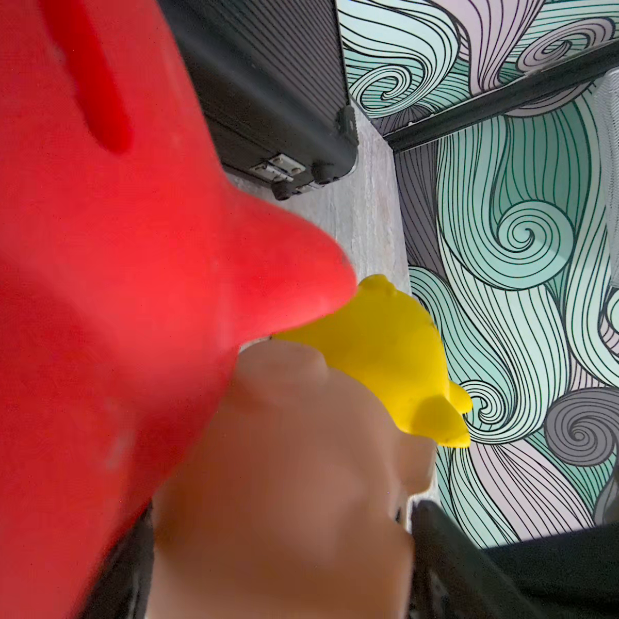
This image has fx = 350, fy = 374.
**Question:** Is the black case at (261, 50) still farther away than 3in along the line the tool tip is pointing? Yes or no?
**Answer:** Yes

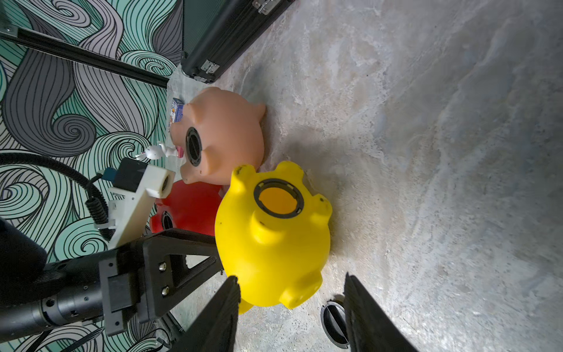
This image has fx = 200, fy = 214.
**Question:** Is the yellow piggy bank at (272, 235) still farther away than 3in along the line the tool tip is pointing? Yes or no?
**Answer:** No

